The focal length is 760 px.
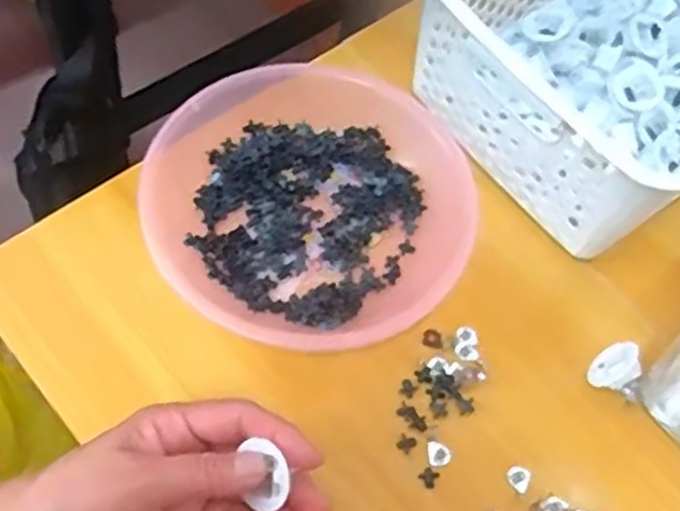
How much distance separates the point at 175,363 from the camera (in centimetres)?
48.0

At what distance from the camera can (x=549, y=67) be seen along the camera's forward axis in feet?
1.767

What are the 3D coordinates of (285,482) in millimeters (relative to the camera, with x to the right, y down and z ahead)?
(-25, 102, 343)

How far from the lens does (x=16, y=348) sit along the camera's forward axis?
44.7 cm

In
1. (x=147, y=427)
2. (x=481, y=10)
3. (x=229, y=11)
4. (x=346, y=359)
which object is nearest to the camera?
(x=147, y=427)

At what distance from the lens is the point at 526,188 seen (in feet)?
1.553

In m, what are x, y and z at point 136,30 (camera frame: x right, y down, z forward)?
(-0.305, -0.337, 1.146)

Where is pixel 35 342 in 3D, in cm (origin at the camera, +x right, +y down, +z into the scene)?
(-17.9, 5.1, 44.8)

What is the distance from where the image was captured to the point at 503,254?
1.558 ft

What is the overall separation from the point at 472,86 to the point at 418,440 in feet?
0.712

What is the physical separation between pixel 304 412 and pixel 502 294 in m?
0.143

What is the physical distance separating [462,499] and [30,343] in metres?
0.261

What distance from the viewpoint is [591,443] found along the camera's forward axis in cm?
43.0

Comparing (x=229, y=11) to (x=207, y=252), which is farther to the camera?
(x=229, y=11)

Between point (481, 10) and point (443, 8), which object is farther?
point (481, 10)

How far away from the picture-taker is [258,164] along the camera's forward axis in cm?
48.5

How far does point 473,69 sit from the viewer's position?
1.530 ft

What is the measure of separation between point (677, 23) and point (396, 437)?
0.369 metres

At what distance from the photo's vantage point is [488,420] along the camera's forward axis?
0.425 meters

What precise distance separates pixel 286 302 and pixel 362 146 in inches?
4.75

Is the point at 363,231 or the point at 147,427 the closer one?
the point at 147,427

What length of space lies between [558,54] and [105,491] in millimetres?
411

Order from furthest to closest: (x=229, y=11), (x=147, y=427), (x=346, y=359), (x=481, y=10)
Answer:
(x=229, y=11), (x=481, y=10), (x=346, y=359), (x=147, y=427)
